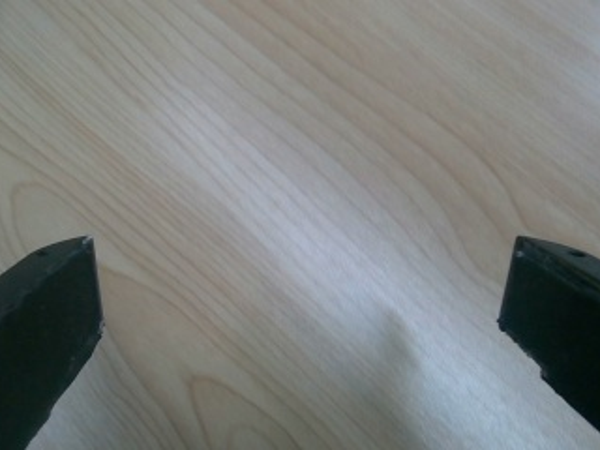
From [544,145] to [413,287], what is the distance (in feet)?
0.262

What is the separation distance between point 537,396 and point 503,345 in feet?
0.056

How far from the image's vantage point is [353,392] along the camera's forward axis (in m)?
0.130

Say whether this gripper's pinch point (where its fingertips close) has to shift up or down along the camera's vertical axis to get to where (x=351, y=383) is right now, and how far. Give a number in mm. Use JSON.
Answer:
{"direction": "down", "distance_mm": 44}

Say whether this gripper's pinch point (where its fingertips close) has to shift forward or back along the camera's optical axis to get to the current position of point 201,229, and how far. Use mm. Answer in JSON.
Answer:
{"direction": "forward", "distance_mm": 32}

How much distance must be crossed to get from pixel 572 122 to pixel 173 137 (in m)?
0.158

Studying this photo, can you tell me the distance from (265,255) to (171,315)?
38mm

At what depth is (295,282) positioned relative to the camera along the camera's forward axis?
14.0cm

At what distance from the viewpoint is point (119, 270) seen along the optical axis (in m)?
0.138

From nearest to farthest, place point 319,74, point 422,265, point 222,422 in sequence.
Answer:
point 222,422 → point 422,265 → point 319,74

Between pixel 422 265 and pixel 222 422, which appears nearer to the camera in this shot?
pixel 222 422

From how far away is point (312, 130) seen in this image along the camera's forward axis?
0.162 metres

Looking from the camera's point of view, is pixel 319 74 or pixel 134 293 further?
pixel 319 74

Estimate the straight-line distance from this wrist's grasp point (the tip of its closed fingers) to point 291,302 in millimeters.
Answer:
32

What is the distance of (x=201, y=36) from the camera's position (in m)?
0.175

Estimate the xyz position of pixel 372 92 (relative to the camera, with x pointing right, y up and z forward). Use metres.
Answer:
(0.029, 0.054, 0.170)

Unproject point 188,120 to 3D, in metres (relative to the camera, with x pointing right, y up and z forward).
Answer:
(-0.045, 0.042, 0.160)

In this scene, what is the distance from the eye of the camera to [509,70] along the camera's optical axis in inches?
6.98

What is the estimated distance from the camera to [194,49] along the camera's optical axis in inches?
6.79

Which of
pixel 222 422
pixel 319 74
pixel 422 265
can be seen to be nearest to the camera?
pixel 222 422

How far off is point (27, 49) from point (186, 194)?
104 mm

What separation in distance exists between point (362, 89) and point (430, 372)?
110 mm

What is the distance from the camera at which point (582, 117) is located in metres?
0.171

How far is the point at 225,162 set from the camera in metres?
0.155

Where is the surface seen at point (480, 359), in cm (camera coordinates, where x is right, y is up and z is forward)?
(5.8, -4.3, 13.6)

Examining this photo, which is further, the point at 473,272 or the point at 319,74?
the point at 319,74

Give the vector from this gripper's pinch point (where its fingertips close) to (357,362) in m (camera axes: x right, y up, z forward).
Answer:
(0.019, -0.038, 0.020)
